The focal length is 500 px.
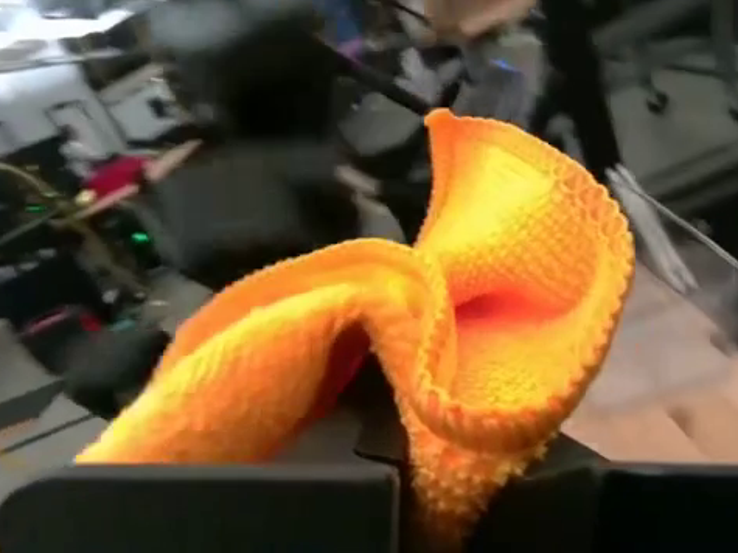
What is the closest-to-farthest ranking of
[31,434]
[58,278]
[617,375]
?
[617,375] → [31,434] → [58,278]

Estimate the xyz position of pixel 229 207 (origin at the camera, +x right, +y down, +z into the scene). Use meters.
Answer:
(-0.044, -0.021, 0.157)

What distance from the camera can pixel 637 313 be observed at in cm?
53.0

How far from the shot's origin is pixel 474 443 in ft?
0.210

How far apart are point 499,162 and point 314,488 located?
0.081 metres

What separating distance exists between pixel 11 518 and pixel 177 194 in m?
0.139

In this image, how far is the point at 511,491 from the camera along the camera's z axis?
0.053m

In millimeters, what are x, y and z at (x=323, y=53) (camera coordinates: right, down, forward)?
(-18, -87, 197)

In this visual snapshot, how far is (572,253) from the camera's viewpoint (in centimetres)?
8.5

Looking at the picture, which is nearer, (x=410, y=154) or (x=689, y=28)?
(x=410, y=154)

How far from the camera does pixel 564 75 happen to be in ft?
1.777

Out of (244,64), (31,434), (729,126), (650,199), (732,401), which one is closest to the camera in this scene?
(244,64)

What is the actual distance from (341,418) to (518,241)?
1.73 inches

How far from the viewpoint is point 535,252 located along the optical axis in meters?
0.087

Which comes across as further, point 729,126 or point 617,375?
point 729,126

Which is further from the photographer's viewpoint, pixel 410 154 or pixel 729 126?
pixel 729 126

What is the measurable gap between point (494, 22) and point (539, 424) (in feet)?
7.507

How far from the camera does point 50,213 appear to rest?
4078mm

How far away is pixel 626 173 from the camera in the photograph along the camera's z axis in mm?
578

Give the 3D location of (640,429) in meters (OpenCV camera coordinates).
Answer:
(0.227, 0.128, 0.418)

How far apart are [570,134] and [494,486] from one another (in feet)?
1.936

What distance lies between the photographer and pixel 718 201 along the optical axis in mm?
601

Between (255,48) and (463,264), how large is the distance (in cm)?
13.2
